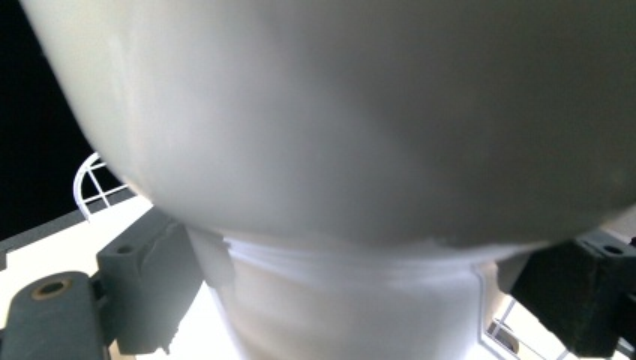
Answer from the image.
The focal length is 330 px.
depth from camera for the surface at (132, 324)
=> 6.9cm
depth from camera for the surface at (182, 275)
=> 7.9cm
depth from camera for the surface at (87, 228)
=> 54.7cm
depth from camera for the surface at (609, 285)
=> 6.4cm
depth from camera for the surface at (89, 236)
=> 53.1cm
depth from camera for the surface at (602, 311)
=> 6.6cm
